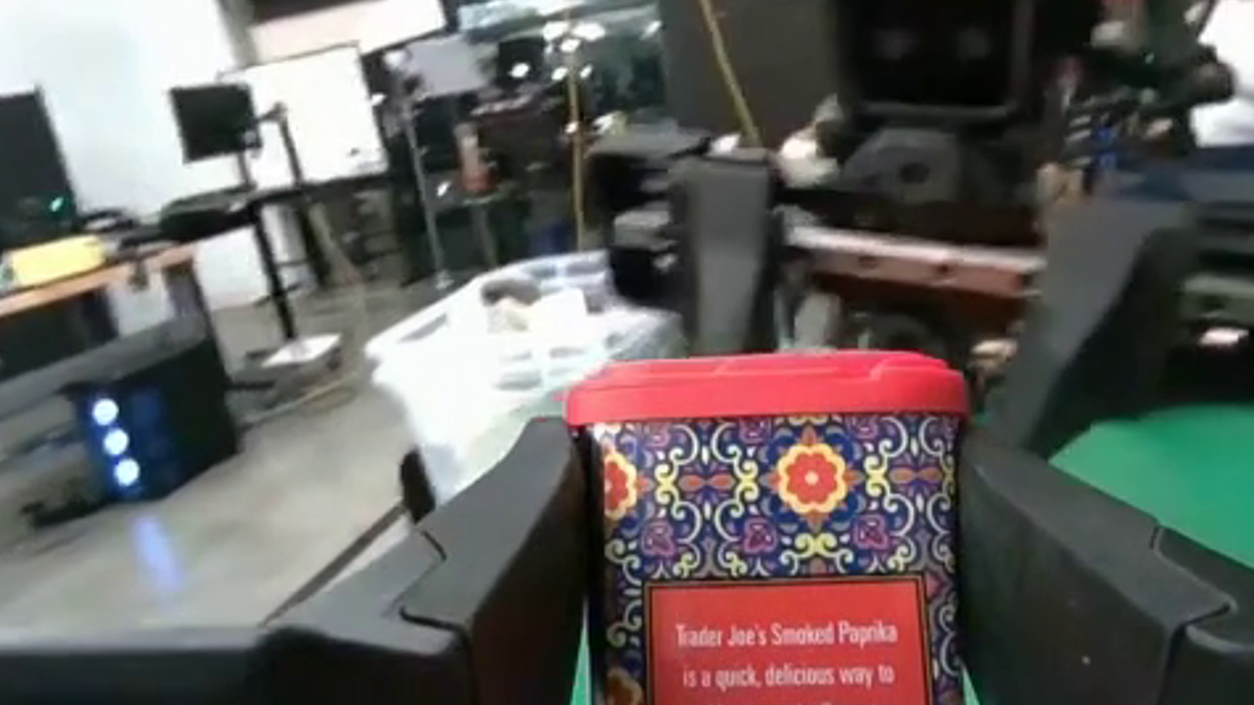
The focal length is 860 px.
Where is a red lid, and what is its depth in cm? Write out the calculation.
Pixel: (777, 384)
Edge pixels: (568, 394), (961, 380)
Apparent span = √((961 - 568)² + (394 - 380)²) = 393 px
Physical span ≈ 4.3 cm
Depth = focal length · physical span / apparent span = 860 · 4.3 / 393 = 9.4 cm
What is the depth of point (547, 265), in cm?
76.3
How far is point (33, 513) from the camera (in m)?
3.02
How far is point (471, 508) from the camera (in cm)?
7.7
